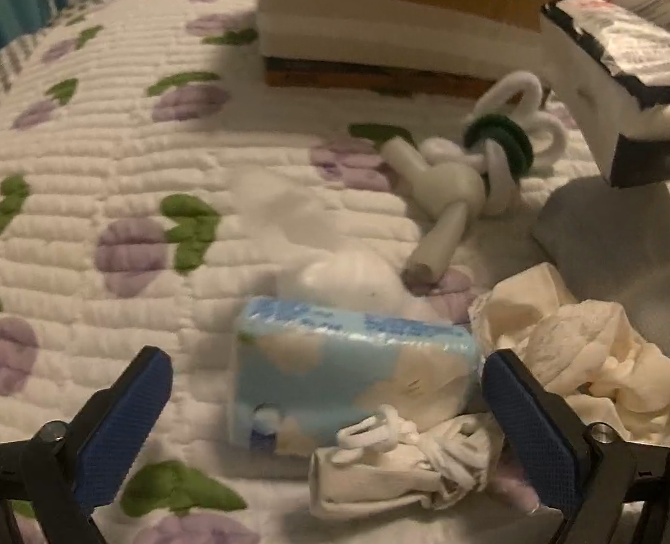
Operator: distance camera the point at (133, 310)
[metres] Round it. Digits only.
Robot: 0.15
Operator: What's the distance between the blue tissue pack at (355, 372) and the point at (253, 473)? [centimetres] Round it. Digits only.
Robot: 6
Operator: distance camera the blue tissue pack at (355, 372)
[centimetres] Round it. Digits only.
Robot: 10
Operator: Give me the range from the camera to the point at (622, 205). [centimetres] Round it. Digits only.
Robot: 13
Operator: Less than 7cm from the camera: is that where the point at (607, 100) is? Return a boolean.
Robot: False
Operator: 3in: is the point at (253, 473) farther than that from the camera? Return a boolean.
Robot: True
